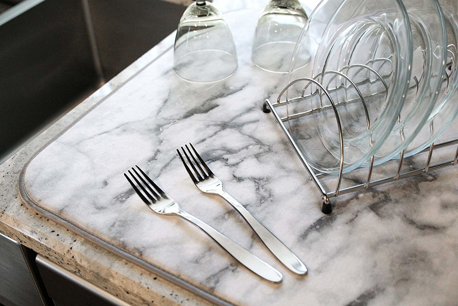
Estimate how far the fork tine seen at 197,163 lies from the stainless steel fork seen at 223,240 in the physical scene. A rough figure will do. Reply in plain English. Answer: As the crow flies, the stainless steel fork seen at 223,240 to the fork tine seen at 197,163 is 4 in.
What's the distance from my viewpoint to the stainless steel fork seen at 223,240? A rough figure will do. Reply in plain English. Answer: Seen from the camera, the stainless steel fork seen at 223,240 lies at a depth of 24 in.
